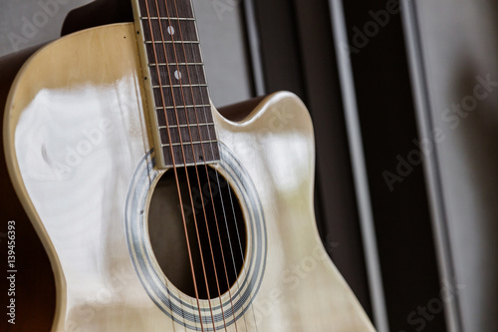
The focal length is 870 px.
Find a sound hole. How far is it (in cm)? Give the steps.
Location: (175, 231)
Opposite edges: (183, 167), (211, 298)
Span in the image = √((211 - 183)² + (298 - 167)²) = 134 px
True span ≈ 9.7 cm
Distance = focal length × true span / span in the image = 870 × 9.7 / 134 = 63.0 cm
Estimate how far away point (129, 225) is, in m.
0.561
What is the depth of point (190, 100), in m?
0.613
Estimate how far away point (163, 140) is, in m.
0.585
